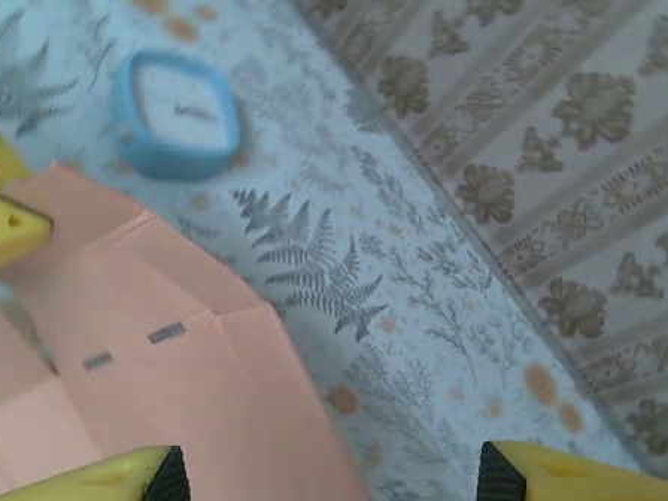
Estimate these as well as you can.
### Roughly how far is point (184, 313) from point (389, 115) in the actual scene?
Options: 45.4 cm | 27.7 cm
45.4 cm

### depth check: point (495, 230) beyond point (11, 139)?
Options: No | Yes
Yes

### Where along the depth axis is point (184, 313), counting from the camera?
Options: 22.3 cm | 5.4 cm | 10.9 cm | 45.3 cm
22.3 cm

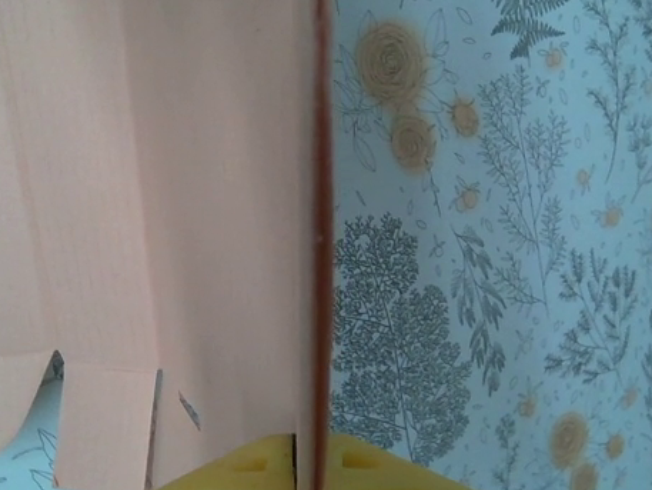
### Roughly how far is point (525, 69) from point (434, 195) in the actual scene?
Options: 10.0 cm | 5.3 cm
10.0 cm

### depth check: point (434, 195) beyond point (149, 147)?
Options: Yes | No
Yes

### Where along the depth axis is point (411, 206), counting from the camera?
Options: 14.9 cm | 30.5 cm | 21.3 cm
30.5 cm

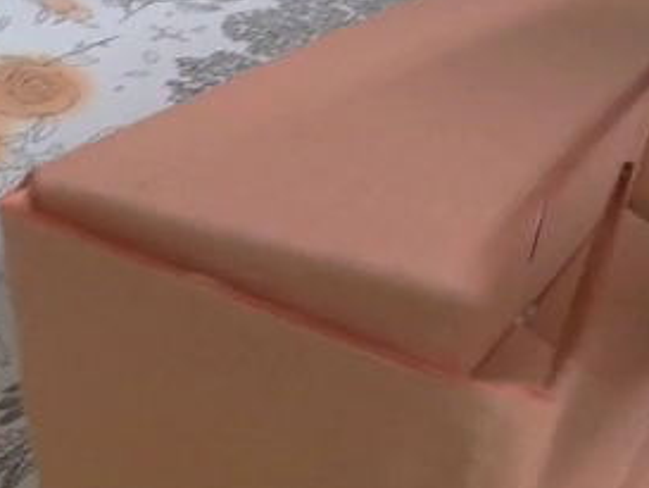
### Roughly how far is point (34, 246) from point (326, 105) in the actual scene?
Options: 1.3 cm | 2.8 cm | 5.8 cm
2.8 cm

### Where along the depth axis is point (455, 122), counting from the camera?
Options: 15.7 cm | 7.6 cm | 3.7 cm
7.6 cm

